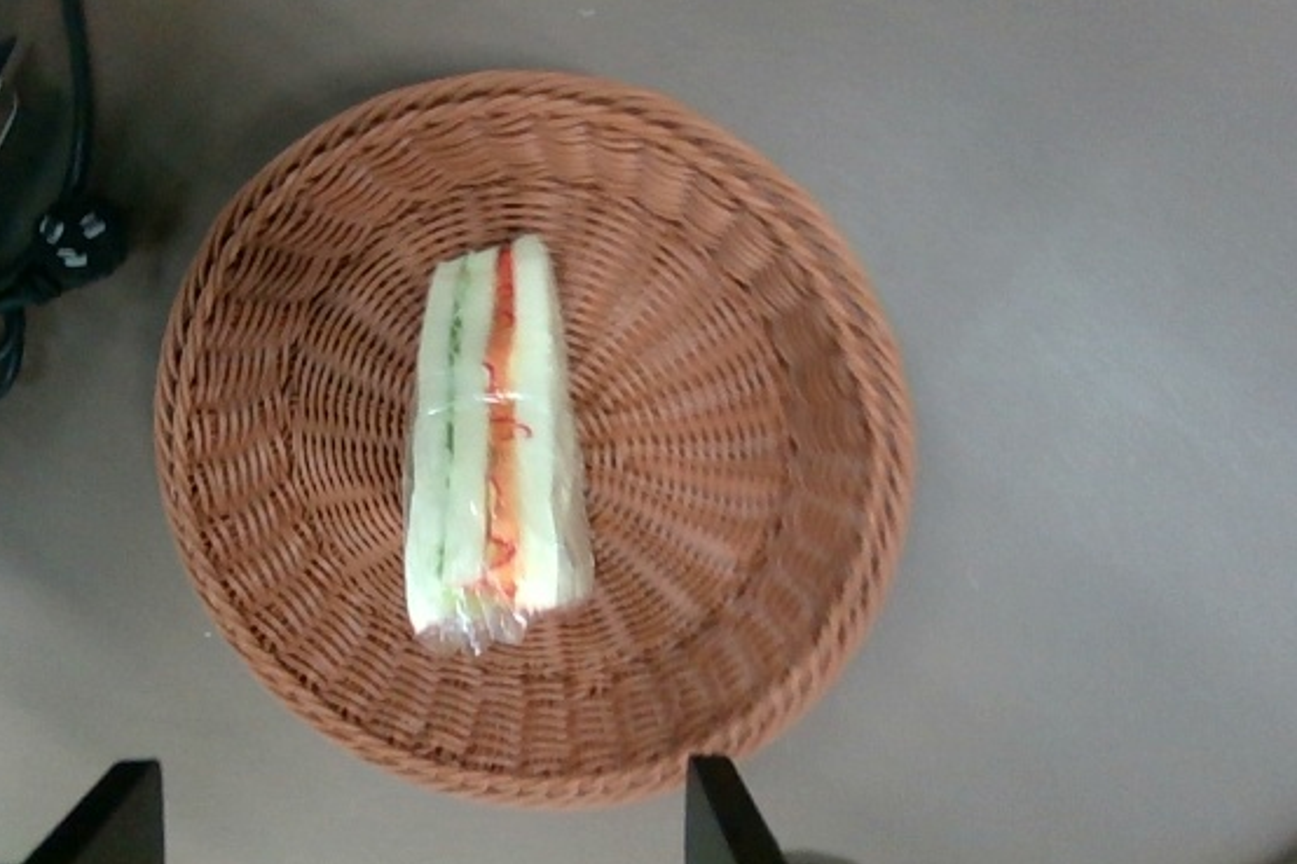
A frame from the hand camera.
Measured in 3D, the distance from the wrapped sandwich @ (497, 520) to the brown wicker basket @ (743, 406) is 13.3 cm.
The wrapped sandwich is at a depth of 28.6 cm.
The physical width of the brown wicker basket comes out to 28.9 cm.
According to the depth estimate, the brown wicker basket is 37.2 cm from the camera.
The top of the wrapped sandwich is 13.2 cm above the table.
